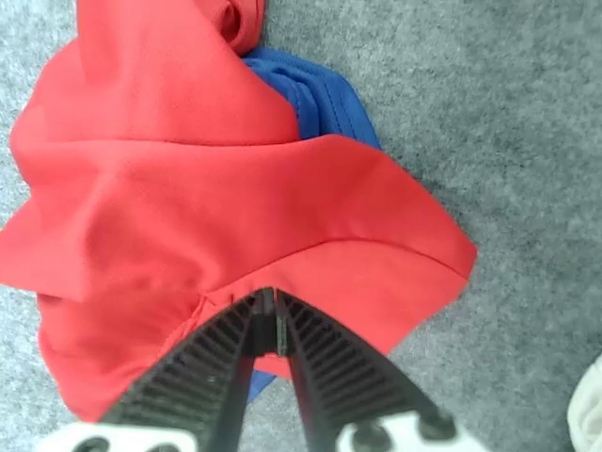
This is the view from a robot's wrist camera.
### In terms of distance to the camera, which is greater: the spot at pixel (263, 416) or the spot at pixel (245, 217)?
spot at pixel (263, 416)

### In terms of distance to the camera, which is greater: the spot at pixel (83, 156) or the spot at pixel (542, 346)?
spot at pixel (542, 346)

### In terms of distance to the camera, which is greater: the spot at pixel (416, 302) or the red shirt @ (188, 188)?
spot at pixel (416, 302)

